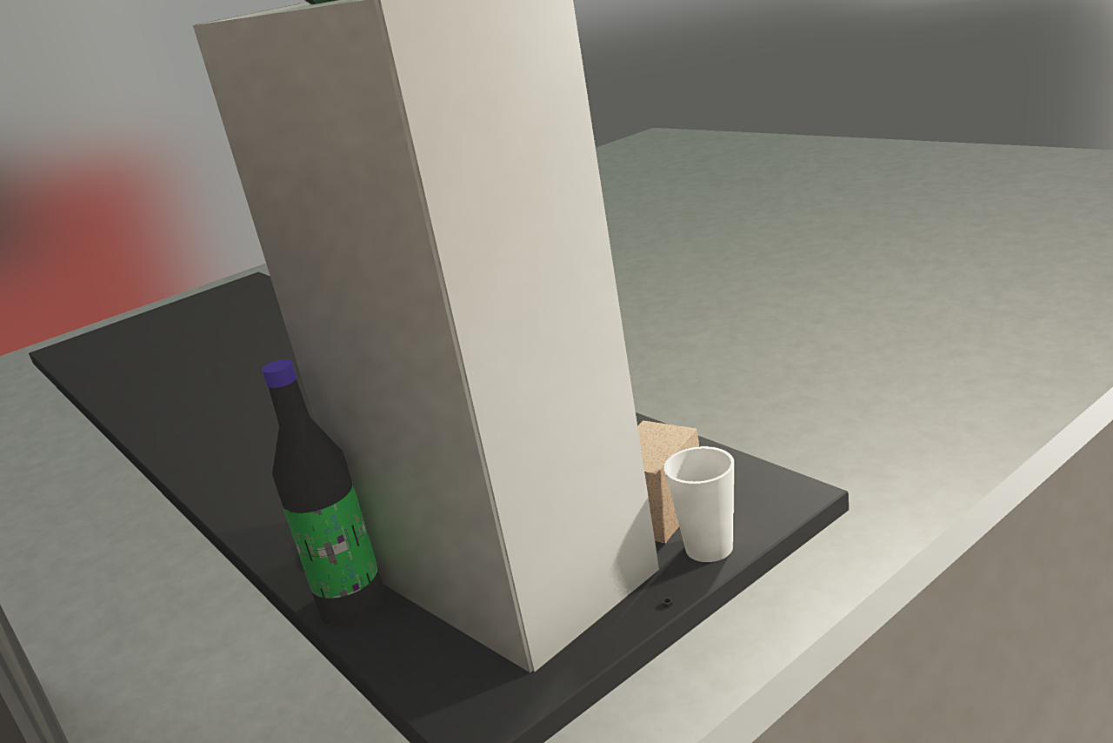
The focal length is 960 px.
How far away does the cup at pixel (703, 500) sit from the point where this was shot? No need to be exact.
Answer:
100 centimetres
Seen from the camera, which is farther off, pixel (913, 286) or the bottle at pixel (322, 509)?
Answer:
Pixel (913, 286)
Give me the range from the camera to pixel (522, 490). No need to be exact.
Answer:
87 centimetres
